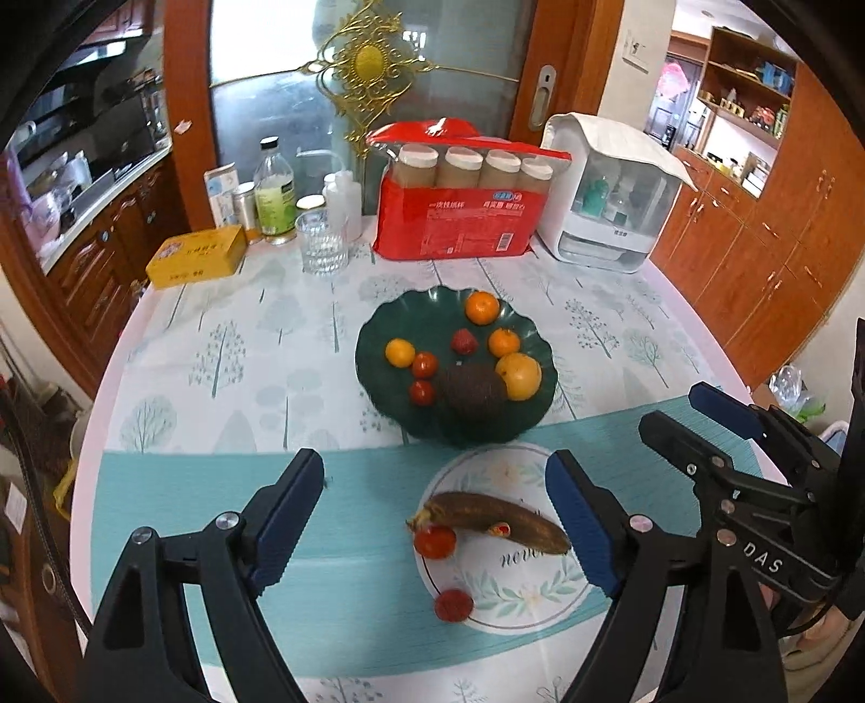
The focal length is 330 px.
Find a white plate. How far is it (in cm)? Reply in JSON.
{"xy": [520, 589], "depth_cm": 25.4}
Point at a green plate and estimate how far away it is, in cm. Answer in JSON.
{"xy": [425, 318], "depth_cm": 44.2}
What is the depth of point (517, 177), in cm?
44.5
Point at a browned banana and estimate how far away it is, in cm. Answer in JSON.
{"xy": [466, 511], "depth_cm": 26.5}
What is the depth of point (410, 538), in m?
0.278
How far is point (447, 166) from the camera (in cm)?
41.3
